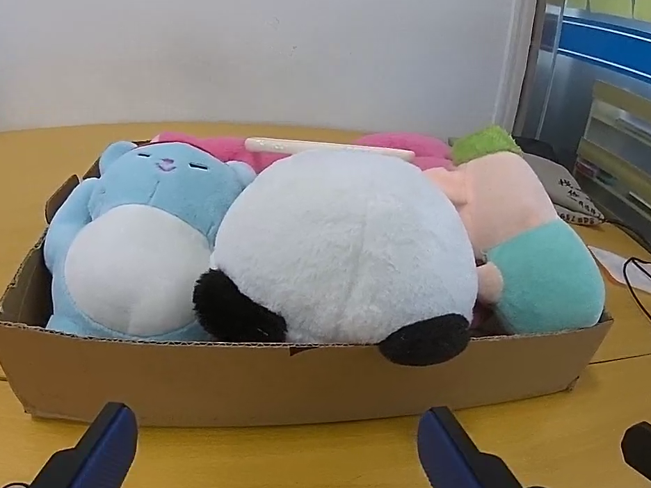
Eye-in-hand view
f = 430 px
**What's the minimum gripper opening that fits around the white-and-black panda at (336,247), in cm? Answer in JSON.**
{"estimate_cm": 14.8}

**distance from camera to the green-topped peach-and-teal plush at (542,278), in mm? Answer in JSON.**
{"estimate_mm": 255}

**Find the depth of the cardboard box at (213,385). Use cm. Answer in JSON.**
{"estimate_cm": 22.6}

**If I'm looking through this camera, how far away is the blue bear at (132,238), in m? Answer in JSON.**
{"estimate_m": 0.243}

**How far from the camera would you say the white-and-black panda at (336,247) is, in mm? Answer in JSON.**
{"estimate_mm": 204}

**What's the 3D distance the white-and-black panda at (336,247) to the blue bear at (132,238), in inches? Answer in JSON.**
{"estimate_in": 4.8}

